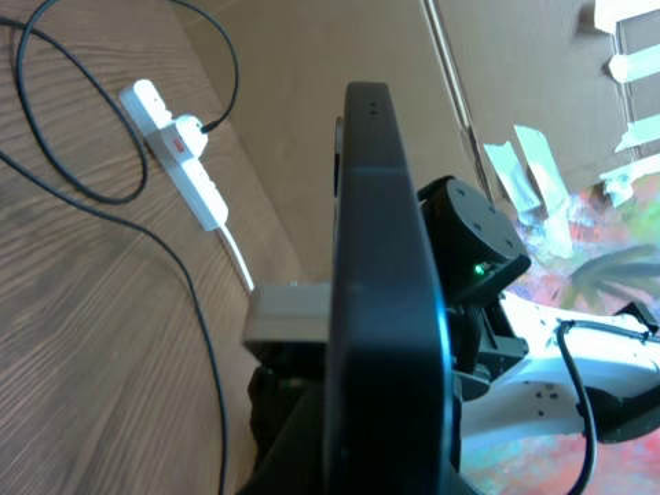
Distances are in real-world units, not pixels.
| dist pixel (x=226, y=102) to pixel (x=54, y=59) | 466 mm |
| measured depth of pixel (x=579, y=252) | 996 mm |
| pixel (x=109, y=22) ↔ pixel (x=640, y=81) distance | 924 mm |
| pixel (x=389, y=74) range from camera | 857 mm |
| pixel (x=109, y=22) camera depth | 584 mm |
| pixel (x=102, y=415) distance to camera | 343 mm |
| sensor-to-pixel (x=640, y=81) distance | 841 mm |
